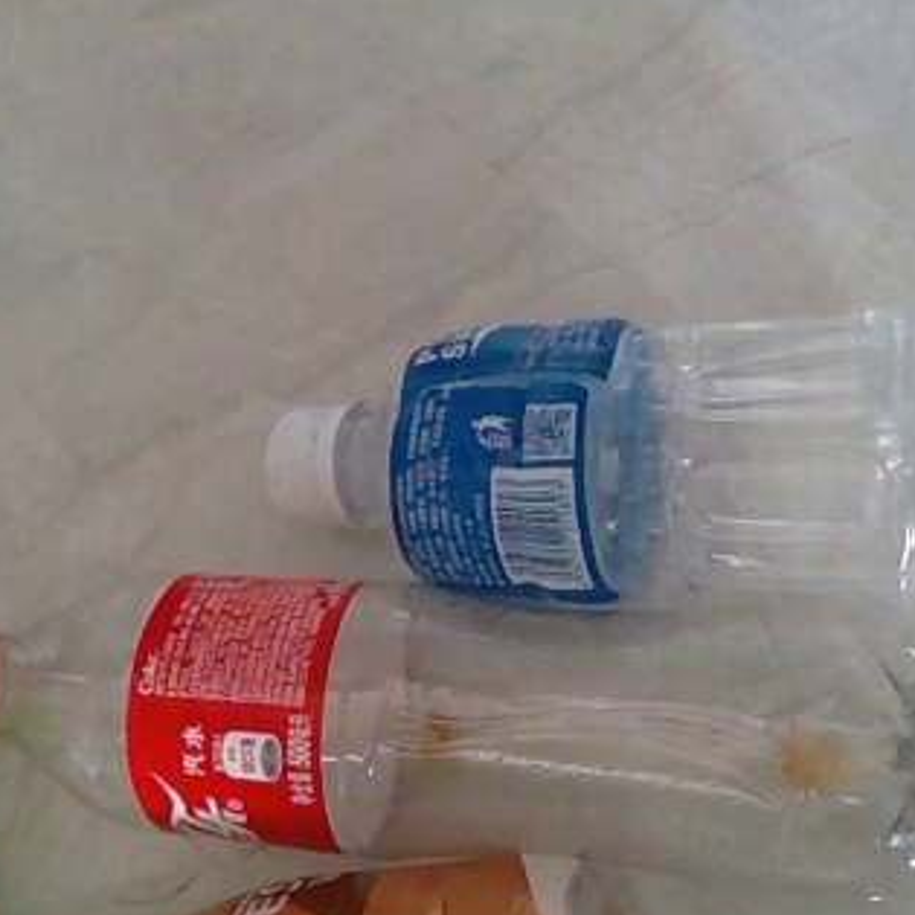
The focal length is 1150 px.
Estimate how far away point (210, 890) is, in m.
0.30
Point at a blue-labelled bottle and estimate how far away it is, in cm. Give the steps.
Location: (582, 463)
Endpoints: (624, 606), (631, 325)
Size in the image = sqrt((631 - 624)**2 + (606 - 325)**2) = 281 px
Physical size ~ 6.1 cm
Depth = focal length * physical size / size in the image = 1150 * 6.1 / 281 = 25.0 cm
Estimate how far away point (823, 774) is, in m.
0.25
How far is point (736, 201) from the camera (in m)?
0.30
